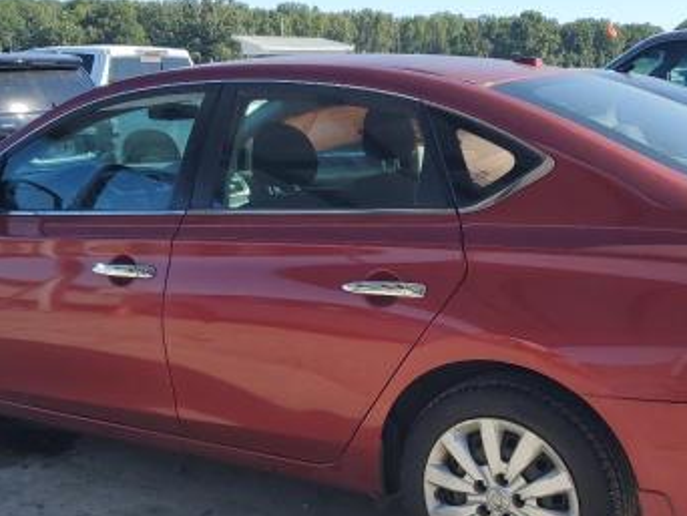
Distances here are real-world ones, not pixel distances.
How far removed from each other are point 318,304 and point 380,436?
1.58 feet

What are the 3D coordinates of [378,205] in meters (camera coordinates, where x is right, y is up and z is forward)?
(0.11, 0.17, 3.54)

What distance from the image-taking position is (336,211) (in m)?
3.62

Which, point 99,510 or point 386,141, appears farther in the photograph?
point 99,510

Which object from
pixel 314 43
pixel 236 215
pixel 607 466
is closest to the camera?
pixel 607 466

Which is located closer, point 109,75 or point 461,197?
point 461,197

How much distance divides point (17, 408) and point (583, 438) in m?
2.53

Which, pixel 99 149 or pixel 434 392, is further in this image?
pixel 99 149

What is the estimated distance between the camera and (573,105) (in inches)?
142

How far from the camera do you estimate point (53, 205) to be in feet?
14.5

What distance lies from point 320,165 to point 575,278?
1039 millimetres

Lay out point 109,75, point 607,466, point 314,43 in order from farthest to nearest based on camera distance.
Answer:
point 314,43, point 109,75, point 607,466

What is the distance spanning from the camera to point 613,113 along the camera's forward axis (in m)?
3.64

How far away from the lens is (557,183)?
324cm

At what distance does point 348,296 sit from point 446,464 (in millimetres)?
627

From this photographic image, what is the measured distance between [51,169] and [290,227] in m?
1.33

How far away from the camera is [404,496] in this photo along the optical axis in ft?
11.7

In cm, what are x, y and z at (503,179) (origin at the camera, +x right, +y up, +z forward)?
(49, 24, 335)

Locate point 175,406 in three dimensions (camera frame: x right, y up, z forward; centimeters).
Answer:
(-62, -55, 400)

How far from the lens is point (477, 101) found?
3480 millimetres

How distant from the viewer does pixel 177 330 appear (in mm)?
3894

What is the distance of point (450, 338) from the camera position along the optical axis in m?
3.29

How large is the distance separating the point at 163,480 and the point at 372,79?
1.94 meters
